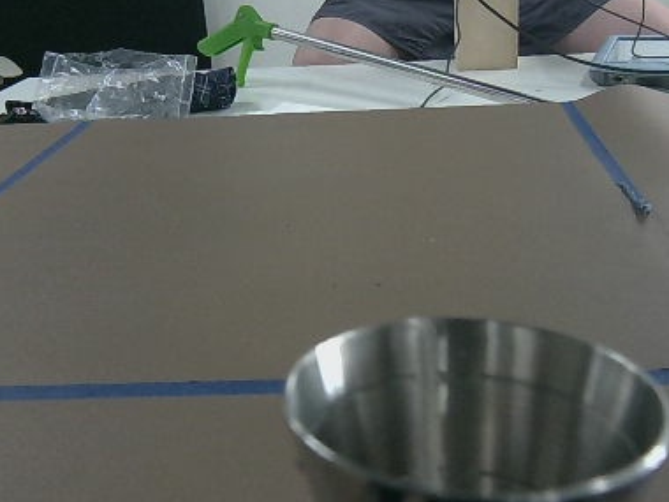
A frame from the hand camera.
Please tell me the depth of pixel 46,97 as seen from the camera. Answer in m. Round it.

about 0.94 metres

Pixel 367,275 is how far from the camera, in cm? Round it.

about 40 centimetres

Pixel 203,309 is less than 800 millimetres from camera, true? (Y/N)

Y

